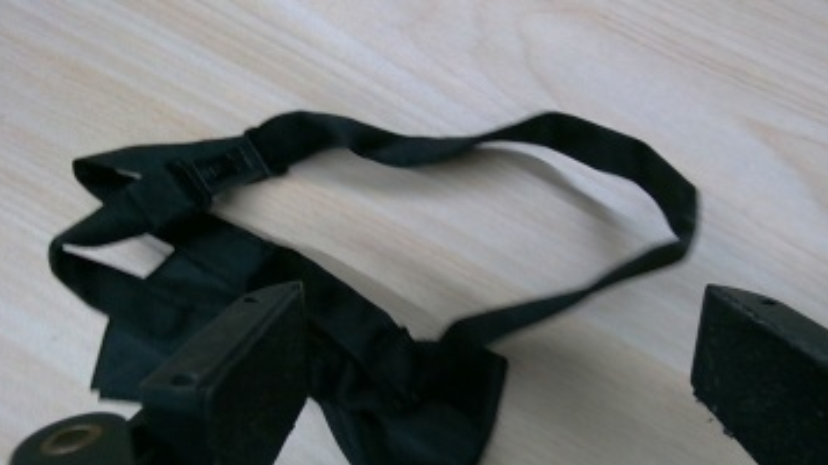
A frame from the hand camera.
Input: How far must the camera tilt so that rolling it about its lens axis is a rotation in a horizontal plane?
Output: 13 degrees
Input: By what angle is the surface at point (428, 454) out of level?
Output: 3 degrees
